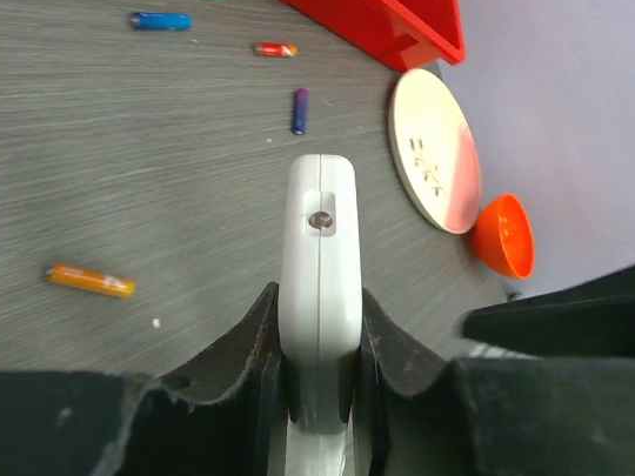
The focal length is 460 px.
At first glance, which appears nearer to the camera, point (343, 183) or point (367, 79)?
point (343, 183)

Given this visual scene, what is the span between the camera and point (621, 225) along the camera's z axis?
58.8 centimetres

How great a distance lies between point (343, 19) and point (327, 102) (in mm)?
83

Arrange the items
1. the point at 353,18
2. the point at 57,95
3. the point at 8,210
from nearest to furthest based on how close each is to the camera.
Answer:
the point at 8,210 < the point at 57,95 < the point at 353,18

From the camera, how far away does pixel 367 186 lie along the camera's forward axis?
1.526ft

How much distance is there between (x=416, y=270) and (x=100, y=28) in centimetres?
36.4

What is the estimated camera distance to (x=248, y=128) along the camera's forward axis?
36.3cm

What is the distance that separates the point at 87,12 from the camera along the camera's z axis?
0.285 meters

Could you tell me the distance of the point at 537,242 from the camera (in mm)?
660

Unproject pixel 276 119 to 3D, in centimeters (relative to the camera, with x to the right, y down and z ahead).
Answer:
(-3.4, -9.9, 38.8)

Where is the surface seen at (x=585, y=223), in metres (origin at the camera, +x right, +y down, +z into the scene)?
(0.364, -0.019, 0.614)

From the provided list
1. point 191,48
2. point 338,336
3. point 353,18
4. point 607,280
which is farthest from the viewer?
point 353,18

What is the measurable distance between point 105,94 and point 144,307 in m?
0.132

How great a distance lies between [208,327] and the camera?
30.4 cm

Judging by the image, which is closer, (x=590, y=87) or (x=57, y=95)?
(x=57, y=95)

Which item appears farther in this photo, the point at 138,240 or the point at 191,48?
the point at 191,48

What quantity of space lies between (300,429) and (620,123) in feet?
2.027

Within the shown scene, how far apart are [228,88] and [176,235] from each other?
128 millimetres

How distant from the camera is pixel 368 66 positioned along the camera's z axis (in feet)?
1.670

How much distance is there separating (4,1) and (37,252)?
0.451 feet

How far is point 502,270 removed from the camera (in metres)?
0.577

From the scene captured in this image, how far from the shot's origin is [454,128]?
2.041ft

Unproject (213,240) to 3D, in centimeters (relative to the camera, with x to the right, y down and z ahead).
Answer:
(-7.2, 0.2, 32.0)
